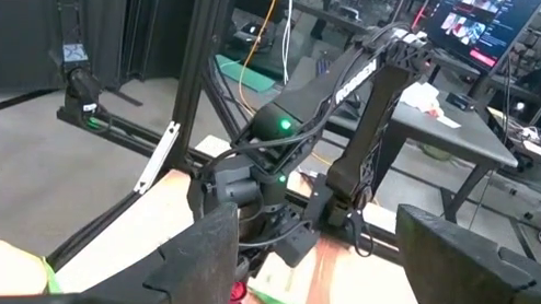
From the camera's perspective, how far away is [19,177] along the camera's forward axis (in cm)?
175.0

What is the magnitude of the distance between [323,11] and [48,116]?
99.81 inches

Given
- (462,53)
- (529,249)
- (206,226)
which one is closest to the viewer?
(206,226)

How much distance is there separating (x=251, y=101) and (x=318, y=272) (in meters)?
2.925

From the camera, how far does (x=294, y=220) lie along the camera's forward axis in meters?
0.497

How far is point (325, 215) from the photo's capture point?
2.443 feet

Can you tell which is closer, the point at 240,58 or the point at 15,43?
the point at 15,43

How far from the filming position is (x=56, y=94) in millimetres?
2490

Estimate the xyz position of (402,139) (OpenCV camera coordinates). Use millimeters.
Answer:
(424, -40, 1116)

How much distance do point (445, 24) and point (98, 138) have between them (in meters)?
1.958

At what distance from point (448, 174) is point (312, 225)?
2990 mm

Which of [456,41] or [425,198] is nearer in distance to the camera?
[456,41]

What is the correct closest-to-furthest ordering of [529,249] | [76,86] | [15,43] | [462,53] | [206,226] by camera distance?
1. [206,226]
2. [76,86]
3. [462,53]
4. [15,43]
5. [529,249]

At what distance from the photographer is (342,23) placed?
11.293 feet

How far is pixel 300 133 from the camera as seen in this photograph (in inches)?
16.12

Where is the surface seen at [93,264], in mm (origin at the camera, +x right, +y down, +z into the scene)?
(-258, 165, 529)

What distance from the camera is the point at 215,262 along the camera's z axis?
0.081 metres

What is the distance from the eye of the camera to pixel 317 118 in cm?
42.1

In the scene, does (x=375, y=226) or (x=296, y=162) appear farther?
(x=375, y=226)

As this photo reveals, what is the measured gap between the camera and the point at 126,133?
2.745 ft

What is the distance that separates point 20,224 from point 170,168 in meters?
1.151

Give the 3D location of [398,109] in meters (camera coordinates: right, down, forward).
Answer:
(0.423, -0.139, 1.152)

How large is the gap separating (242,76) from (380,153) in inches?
107.23
